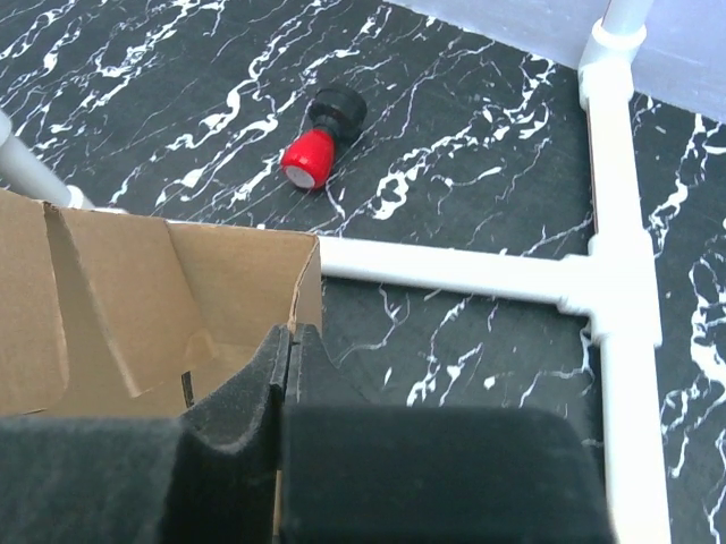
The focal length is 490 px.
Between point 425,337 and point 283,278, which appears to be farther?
point 425,337

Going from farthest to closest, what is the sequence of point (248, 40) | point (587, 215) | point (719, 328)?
point (248, 40), point (587, 215), point (719, 328)

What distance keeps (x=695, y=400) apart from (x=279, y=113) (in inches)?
13.76

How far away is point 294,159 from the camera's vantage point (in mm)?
347

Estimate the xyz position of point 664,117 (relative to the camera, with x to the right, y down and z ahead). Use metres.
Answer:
(0.219, -0.113, 0.378)

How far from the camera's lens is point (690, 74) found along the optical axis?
365 mm

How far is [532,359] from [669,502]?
0.311 ft

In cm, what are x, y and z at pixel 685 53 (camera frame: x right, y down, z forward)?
(22.1, -15.0, 35.8)

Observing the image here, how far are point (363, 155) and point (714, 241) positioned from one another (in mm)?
238

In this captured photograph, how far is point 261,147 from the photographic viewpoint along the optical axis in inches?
15.57

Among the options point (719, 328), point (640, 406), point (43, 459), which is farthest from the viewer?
point (719, 328)

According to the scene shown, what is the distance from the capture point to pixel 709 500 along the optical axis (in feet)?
0.86

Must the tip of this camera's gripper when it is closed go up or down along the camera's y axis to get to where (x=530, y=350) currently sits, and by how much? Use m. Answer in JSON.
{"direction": "down", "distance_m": 0.028}

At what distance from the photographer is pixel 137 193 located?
384 millimetres

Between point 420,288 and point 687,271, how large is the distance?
0.16 m

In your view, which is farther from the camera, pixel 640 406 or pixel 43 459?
pixel 640 406

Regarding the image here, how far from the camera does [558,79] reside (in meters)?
0.40

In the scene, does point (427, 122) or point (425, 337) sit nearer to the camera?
point (425, 337)

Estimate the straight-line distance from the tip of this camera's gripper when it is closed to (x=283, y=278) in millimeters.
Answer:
54

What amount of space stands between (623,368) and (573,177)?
147 millimetres

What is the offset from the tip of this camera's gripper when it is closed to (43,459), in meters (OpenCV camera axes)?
(0.001, -0.007, -0.118)

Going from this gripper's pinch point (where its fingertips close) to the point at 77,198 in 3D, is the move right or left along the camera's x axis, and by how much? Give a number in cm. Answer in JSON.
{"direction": "left", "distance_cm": 17.7}

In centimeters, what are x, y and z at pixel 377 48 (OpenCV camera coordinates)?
(1.2, -19.8, 43.9)

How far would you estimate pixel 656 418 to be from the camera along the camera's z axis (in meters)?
0.26

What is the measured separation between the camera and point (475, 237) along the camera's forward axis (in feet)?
1.12

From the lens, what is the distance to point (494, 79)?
1.343ft

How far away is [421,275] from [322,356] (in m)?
0.20
